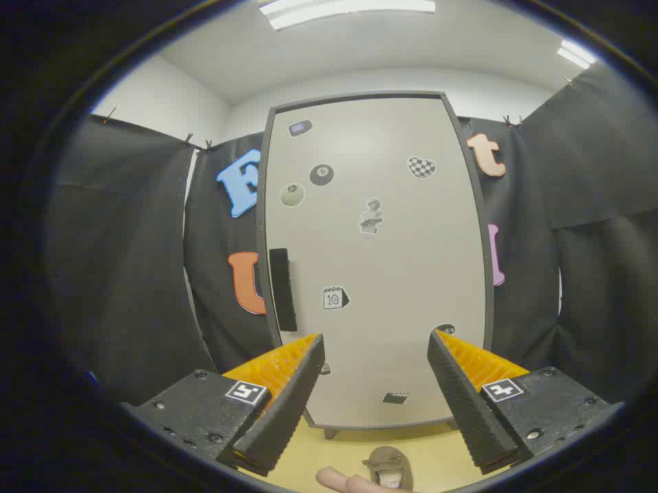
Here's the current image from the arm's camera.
**Question:** What's the depth of the shoe cabinet door @ x=376, y=260 in this frame? Tell me briefly.
**Answer:** Approximately 31.7 centimetres.

**Question:** What's the depth to the surface at x=342, y=409? Tell me briefly.
**Answer:** I'd say 31.4 centimetres.

**Question:** camera to the surface at x=487, y=326 longer than camera to the surface at x=513, y=336? (Y/N)
**Answer:** N.

**Question:** Would the surface at x=441, y=153 be more than 40 centimetres from the camera in this shot? (Y/N)
**Answer:** N.

**Question:** Give me the range from the camera to the surface at x=379, y=326. Tell me briefly.
**Answer:** It's about 30.9 centimetres away.

**Question:** the depth at the surface at x=536, y=326? Tell me briefly.
**Answer:** Somewhere near 62.0 centimetres.

